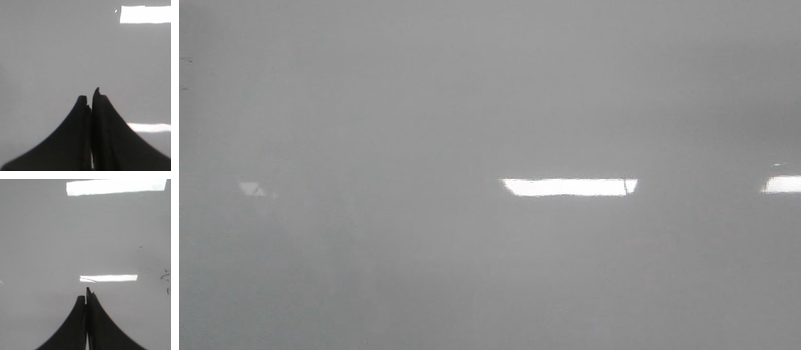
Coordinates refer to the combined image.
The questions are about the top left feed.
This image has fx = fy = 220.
* **claw tip to the bare whiteboard at <39, 31> distance:** 42 cm
